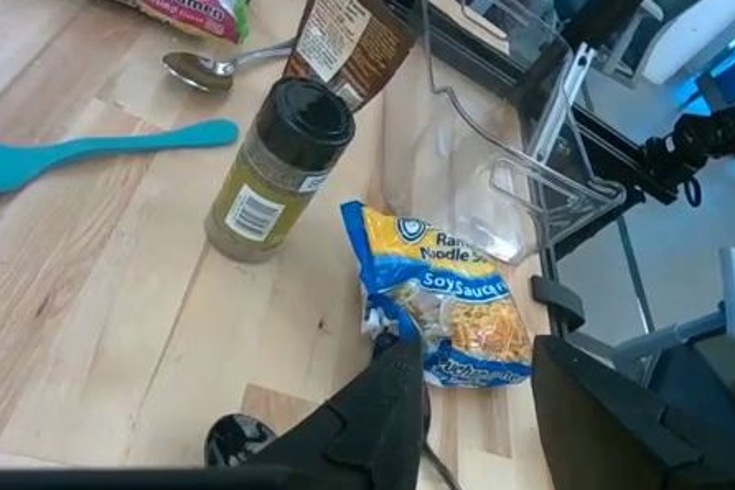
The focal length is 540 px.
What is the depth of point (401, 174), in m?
0.439
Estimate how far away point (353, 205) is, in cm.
33.0
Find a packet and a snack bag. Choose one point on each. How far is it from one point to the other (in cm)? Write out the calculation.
Packet: pixel (355, 40), depth ~ 35.4 cm
Snack bag: pixel (435, 287), depth ~ 33.3 cm
Difference in the image plane ~ 17.2 cm
Depth difference = 35.4 - 33.3 = 2.1 cm
Straight-line distance = sqrt(difference in the image plane**2 + depth difference**2) = sqrt(17.2**2 + 2.1**2) = 17.3 cm
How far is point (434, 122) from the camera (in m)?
0.375
